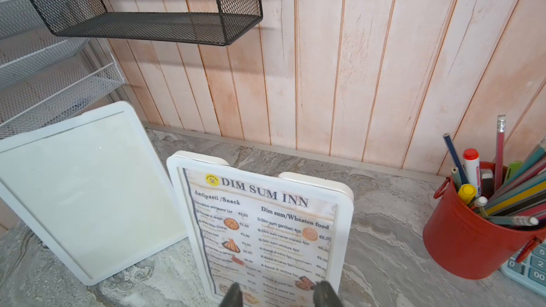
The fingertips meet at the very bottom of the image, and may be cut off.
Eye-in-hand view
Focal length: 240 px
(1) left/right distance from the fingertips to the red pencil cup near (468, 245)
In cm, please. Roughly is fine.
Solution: 22cm right
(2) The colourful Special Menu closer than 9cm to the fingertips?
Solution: no
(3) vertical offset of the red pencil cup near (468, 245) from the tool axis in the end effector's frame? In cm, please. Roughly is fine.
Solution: 13cm down
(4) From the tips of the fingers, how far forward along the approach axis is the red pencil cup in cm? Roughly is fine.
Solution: about 16cm
